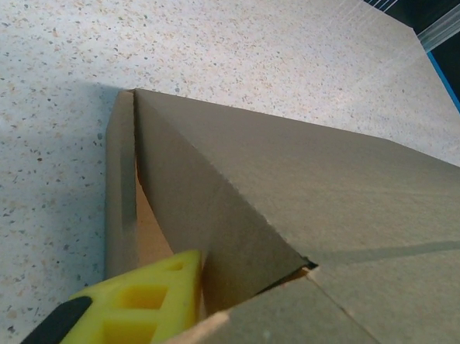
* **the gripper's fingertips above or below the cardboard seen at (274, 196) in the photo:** Below
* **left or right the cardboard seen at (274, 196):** Right
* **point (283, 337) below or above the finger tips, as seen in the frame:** Below
